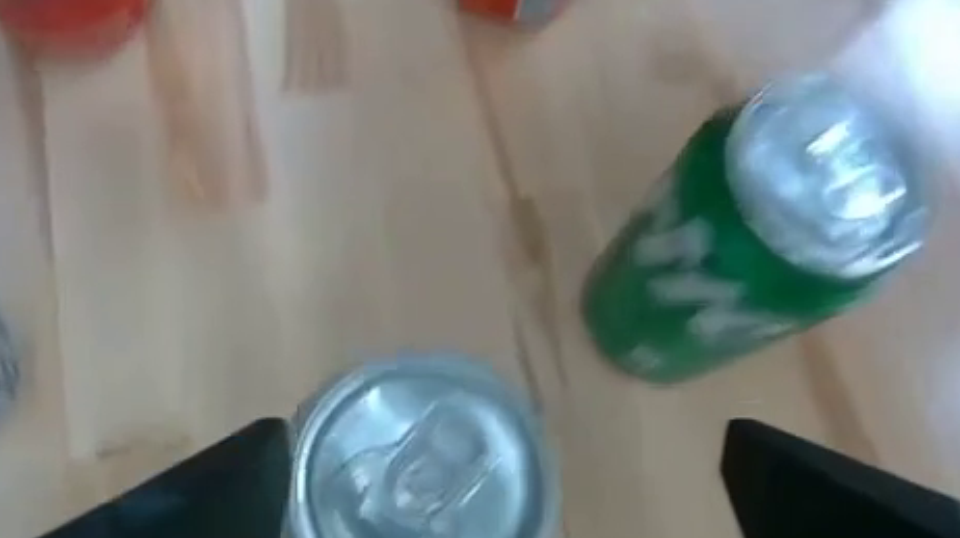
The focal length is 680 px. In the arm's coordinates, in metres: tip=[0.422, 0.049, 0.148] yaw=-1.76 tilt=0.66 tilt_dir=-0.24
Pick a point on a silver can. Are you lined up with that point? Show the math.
Silver can: at (424, 501)
Spot straight below the gripper: (501, 475)
Error right in the picture ≈ -0.016 m
Error up in the picture ≈ -0.006 m
Picture right, in the arm's axes = (cos(yaw), sin(yaw)) = (cos(-1.76), sin(-1.76)) = (-0.188, -0.982)
Picture up, in the arm's axes = (-sin(yaw), cos(yaw)) = (0.982, -0.188)
Move = error right × picture right + error up × picture up = -0.016 × (-0.188, -0.982) + (-0.006) × (0.982, -0.188) = (-0.003, 0.017) m
Target = tip + move = (0.422, 0.049) + (-0.003, 0.017) = (0.419, 0.066) m
Length of the move = √((-0.003)² + 0.017²) = 0.017 m
Lined up (within 0.02 m)? 0.017 < 0.02, so yes
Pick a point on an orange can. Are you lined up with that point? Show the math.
Orange can: at (69, 13)
Spot straight below the gripper: (501, 475)
Error right in the picture ≈ -0.161 m
Error up in the picture ≈ 0.184 m
Picture right, in the arm's axes = (cos(yaw), sin(yaw)) = (cos(-1.76), sin(-1.76)) = (-0.188, -0.982)
Picture up, in the arm's axes = (-sin(yaw), cos(yaw)) = (0.982, -0.188)
Move = error right × picture right + error up × picture up = -0.161 × (-0.188, -0.982) + 0.184 × (0.982, -0.188) = (0.211, 0.124) m
Target = tip + move = (0.422, 0.049) + (0.211, 0.124) = (0.633, 0.173) m
Length of the move = √(0.211² + 0.124²) = 0.245 m
Lined up (within 0.02 m)? 0.245 ≥ 0.02, so no
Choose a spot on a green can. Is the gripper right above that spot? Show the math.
Green can: at (769, 231)
Spot straight below the gripper: (501, 475)
Error right in the picture ≈ 0.066 m
Error up in the picture ≈ 0.059 m
Picture right, in the arm's axes = (cos(yaw), sin(yaw)) = (cos(-1.76), sin(-1.76)) = (-0.188, -0.982)
Picture up, in the arm's axes = (-sin(yaw), cos(yaw)) = (0.982, -0.188)
Move = error right × picture right + error up × picture up = 0.066 × (-0.188, -0.982) + 0.059 × (0.982, -0.188) = (0.046, -0.076) m
Target = tip + move = (0.422, 0.049) + (0.046, -0.076) = (0.468, -0.027) m
Length of the move = √(0.046² + (-0.076)²) = 0.089 m
Lined up (within 0.02 m)? 0.089 ≥ 0.02, so no
